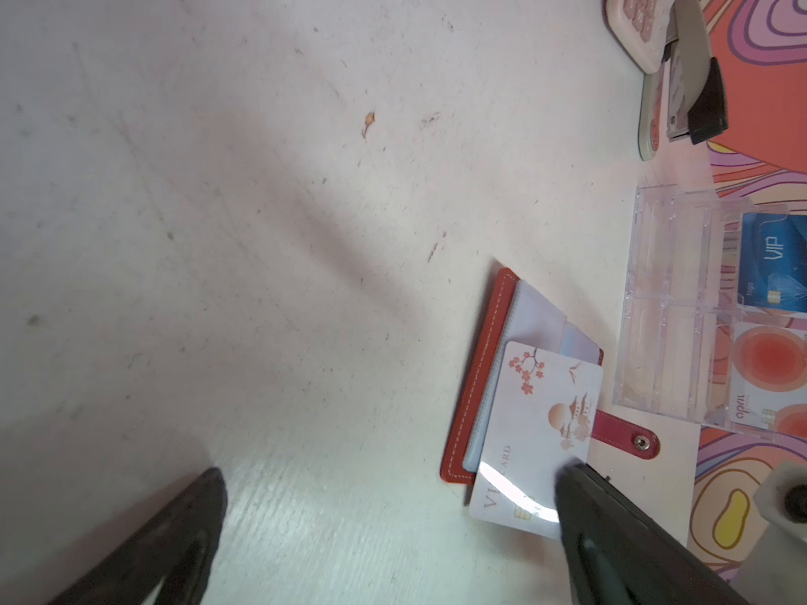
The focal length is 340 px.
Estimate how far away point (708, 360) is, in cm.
30.8
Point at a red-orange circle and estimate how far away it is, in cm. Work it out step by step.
Location: (772, 358)
Edges: (767, 389), (779, 328)
Span in pixels = √((779 − 767)² + (389 − 328)²) = 62 px
True span ≈ 5.2 cm
Distance from the camera = focal length × true span / span in pixels = 340 × 5.2 / 62 = 28.5 cm
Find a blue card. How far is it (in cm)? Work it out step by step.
Location: (779, 238)
Edges: (776, 310), (781, 214)
Span in pixels = √((781 − 776)² + (310 − 214)²) = 96 px
True span ≈ 8.3 cm
Distance from the camera = focal length × true span / span in pixels = 340 × 8.3 / 96 = 29.4 cm
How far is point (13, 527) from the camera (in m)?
0.07
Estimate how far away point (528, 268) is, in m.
0.21
